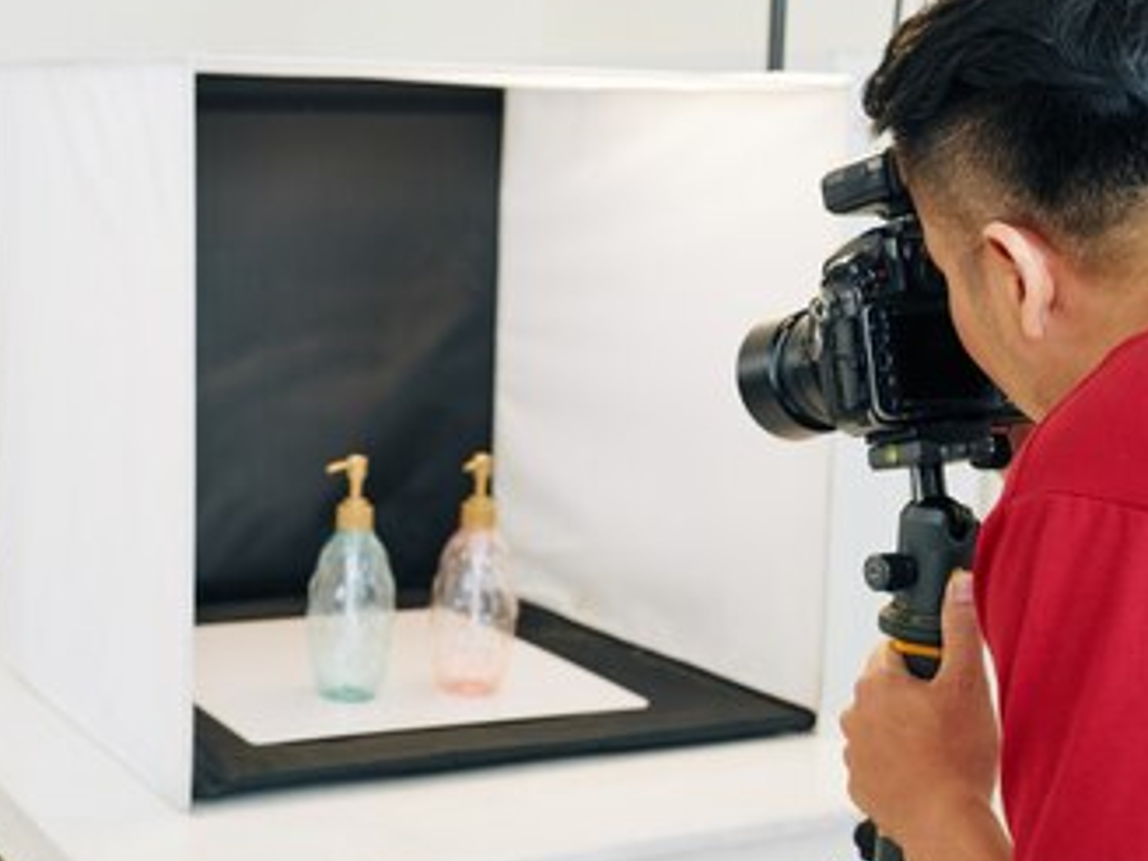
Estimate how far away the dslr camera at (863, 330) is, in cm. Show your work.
Edge pixels: (880, 152), (878, 470)
True span ≈ 19.2 cm
Span in the image = sqrt((880 - 878)^2 + (470 - 152)^2) = 318 px
Focal length ≈ 2020 px
Depth = focal length * true span / span in the image = 2020 * 19.2 / 318 = 122.0 cm
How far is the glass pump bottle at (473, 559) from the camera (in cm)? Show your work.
Edge pixels: (475, 454), (473, 697)
True span ≈ 22.8 cm
Span in the image = sqrt((475 - 473)^2 + (697 - 454)^2) = 243 px
Depth = focal length * true span / span in the image = 2020 * 22.8 / 243 = 189.5 cm
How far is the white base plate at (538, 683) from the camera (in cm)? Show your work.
Edge pixels: (198, 708), (609, 680)
True span ≈ 36.8 cm
Span in the image = sqrt((609 - 198)^2 + (708 - 680)^2) = 412 px
Depth = focal length * true span / span in the image = 2020 * 36.8 / 412 = 180.4 cm
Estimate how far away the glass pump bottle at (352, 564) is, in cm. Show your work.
Edge pixels: (352, 454), (350, 704)
True span ≈ 22.3 cm
Span in the image = sqrt((352 - 350)^2 + (704 - 454)^2) = 250 px
Depth = focal length * true span / span in the image = 2020 * 22.3 / 250 = 180.2 cm
